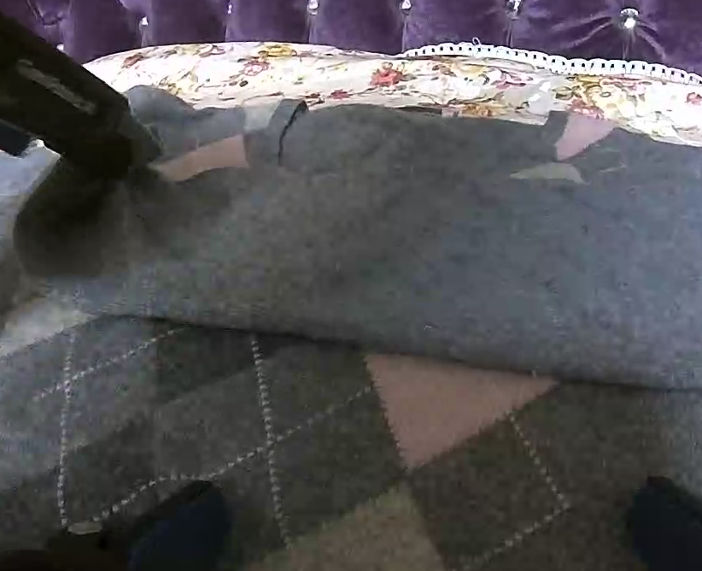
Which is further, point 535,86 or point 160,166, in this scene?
point 535,86

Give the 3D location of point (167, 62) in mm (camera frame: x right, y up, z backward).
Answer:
(-150, 179, -476)

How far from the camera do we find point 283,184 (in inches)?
10.41

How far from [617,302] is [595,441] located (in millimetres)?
57

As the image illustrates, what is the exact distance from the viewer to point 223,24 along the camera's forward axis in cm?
56.6

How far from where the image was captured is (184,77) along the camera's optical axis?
45.9cm

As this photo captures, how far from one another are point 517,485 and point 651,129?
0.278 meters

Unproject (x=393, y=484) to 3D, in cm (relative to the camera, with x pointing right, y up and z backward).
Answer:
(0.8, -4.2, -13.0)

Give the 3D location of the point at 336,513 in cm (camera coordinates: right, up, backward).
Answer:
(-0.4, -4.6, -12.5)

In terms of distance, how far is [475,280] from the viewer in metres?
0.191

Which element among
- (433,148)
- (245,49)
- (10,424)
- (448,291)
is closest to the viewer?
(10,424)

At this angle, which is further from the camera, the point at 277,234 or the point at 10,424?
the point at 277,234

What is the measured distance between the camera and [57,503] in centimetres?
12.9

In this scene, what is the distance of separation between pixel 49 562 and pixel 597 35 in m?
0.485

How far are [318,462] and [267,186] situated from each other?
15.2cm

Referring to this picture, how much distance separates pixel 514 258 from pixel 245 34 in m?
0.456

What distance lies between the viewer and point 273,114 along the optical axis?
13.52 inches

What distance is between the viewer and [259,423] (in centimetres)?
14.9

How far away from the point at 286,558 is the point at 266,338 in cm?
7.3

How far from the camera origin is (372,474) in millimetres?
133

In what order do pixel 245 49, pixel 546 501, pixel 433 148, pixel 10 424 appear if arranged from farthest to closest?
pixel 245 49, pixel 433 148, pixel 10 424, pixel 546 501

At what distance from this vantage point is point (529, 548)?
11.3 cm

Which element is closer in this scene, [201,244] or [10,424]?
[10,424]
